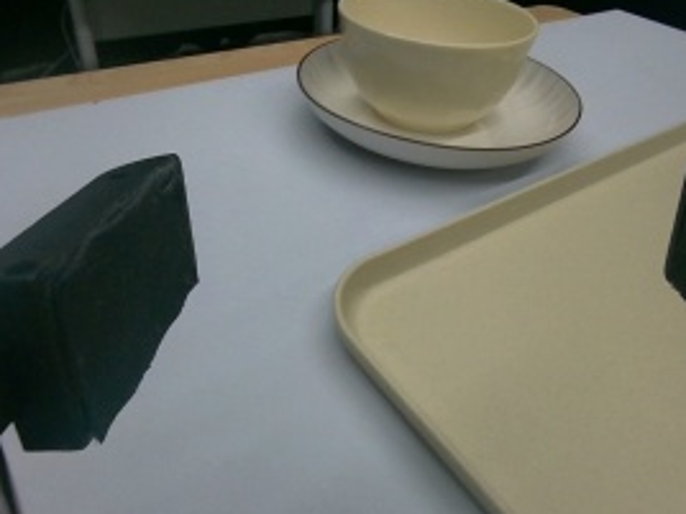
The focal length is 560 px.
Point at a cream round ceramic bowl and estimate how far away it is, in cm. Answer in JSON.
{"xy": [403, 49], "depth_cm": 29.3}
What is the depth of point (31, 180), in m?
0.28
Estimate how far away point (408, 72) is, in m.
0.30
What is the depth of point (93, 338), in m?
0.06
